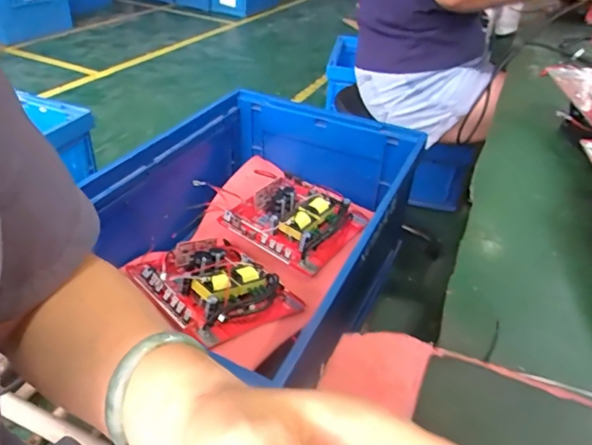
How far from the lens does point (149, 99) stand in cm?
218.5

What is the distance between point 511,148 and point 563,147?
0.069 m

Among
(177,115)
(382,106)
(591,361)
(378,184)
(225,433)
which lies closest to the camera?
(225,433)

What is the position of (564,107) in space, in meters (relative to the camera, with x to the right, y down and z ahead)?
(0.281, -0.121, 0.486)

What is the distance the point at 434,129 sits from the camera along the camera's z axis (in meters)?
1.016

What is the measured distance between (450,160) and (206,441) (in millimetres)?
1453

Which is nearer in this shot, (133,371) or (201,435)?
(201,435)

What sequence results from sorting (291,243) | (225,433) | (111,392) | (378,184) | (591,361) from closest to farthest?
(225,433), (111,392), (591,361), (291,243), (378,184)

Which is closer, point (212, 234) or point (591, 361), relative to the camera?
point (591, 361)

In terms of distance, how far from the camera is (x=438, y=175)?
1581 millimetres

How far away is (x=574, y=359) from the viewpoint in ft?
0.847

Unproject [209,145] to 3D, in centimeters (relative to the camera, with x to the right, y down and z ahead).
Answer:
(-16.6, -14.7, 88.6)

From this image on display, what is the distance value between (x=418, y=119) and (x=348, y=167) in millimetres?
313

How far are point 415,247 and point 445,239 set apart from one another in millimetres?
102

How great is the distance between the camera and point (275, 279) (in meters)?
0.652

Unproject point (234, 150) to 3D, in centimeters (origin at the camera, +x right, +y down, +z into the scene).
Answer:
(-11.9, -14.0, 89.6)

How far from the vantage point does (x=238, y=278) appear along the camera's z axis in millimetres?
638

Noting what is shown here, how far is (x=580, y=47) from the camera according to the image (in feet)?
2.162

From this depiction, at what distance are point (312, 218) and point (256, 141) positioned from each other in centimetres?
23.1

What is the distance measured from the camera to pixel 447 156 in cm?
147.5

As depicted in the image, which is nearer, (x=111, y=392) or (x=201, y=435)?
(x=201, y=435)

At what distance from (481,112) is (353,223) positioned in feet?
1.076

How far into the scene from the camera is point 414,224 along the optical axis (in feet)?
5.367
